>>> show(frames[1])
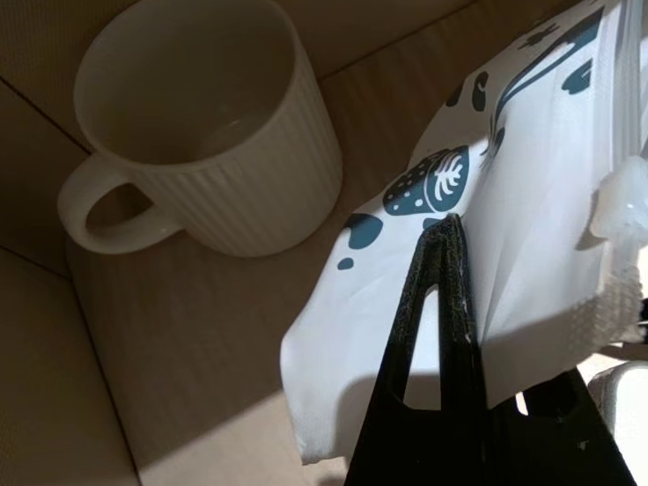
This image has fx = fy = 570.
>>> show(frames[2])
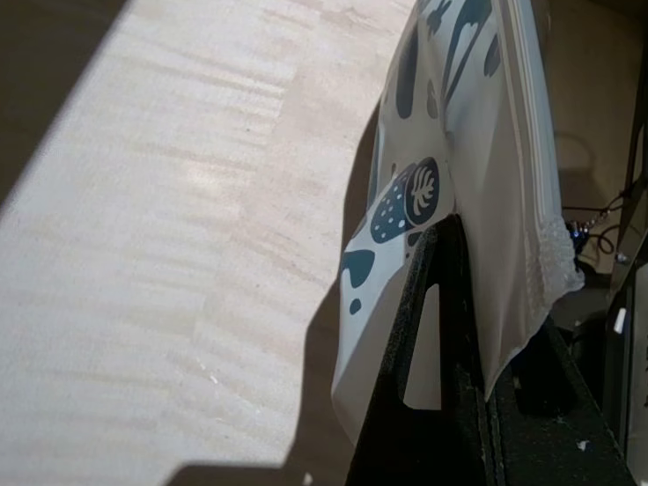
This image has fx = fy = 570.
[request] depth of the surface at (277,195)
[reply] 0.251 m
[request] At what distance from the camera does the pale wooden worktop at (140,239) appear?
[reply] 0.234 m
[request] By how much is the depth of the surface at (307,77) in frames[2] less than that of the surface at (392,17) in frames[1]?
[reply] 0.051 m
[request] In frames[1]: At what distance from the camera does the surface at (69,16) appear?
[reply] 0.252 m
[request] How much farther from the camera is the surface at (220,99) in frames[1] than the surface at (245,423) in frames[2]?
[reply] 0.085 m
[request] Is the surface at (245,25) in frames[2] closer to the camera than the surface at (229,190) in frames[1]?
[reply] Nope
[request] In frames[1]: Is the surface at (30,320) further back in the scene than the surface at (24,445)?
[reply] Yep
